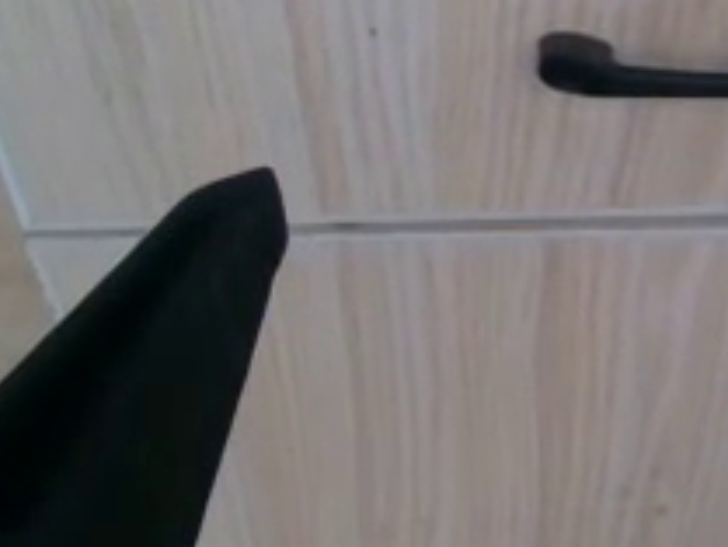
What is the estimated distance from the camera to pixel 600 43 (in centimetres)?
33.8

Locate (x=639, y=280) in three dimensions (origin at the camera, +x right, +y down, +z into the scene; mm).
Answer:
(99, 3, 407)

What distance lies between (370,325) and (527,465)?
104 mm

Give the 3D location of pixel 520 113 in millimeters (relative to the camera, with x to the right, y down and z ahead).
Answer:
(50, -50, 361)

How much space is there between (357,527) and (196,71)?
0.24 metres

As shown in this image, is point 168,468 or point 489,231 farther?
point 489,231

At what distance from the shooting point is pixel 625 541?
524 mm

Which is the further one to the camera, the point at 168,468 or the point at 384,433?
the point at 384,433

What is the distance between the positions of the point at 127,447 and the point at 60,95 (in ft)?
0.97

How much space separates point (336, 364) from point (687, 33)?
0.19 m

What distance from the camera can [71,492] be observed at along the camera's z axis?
9.1cm

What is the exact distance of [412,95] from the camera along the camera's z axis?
0.36 m

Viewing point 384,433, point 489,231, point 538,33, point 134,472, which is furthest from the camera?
point 384,433

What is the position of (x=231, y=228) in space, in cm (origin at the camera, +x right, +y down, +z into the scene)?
(-1.2, -0.5, 12.1)

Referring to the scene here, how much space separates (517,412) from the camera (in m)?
0.46

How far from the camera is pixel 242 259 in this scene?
123 mm

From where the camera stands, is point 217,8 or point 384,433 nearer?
point 217,8

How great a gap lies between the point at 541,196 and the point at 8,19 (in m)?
0.17

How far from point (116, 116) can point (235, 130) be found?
35 millimetres

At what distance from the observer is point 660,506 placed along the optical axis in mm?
502

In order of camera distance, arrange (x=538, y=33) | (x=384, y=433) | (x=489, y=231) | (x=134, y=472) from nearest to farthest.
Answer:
(x=134, y=472) < (x=538, y=33) < (x=489, y=231) < (x=384, y=433)

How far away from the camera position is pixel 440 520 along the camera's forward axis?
520 mm

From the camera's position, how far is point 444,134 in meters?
0.37
